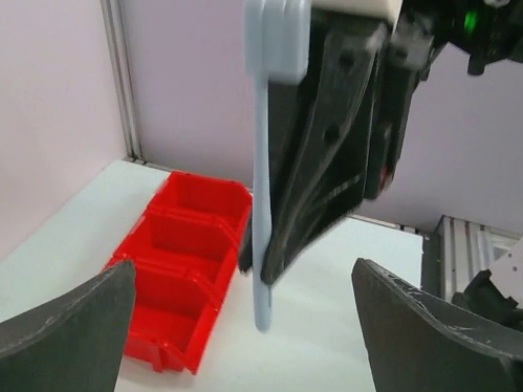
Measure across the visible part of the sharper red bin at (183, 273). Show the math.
Real span ≈ 18.4 cm
Opposite edges: (117, 246), (227, 288)
Apparent span = √((227 − 117)² + (288 − 246)²) = 118 px
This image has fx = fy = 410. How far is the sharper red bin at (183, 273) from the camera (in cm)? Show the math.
Distance from the camera = focal length × real span / apparent span = 410 × 18.4 / 118 = 63.9 cm
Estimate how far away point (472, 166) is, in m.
0.769
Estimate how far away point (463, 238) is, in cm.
80.2
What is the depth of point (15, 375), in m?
0.072
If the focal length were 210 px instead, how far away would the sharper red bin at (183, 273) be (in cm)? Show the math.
Distance from the camera = focal length × real span / apparent span = 210 × 18.4 / 118 = 32.7 cm
